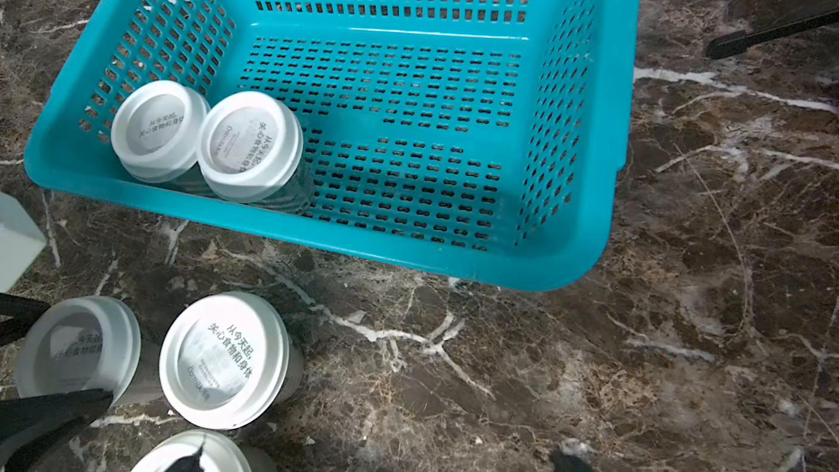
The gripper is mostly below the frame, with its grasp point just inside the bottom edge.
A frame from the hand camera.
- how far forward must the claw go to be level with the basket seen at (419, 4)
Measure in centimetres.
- Around 32.9 centimetres to go.
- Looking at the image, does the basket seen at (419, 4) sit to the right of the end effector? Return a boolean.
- True
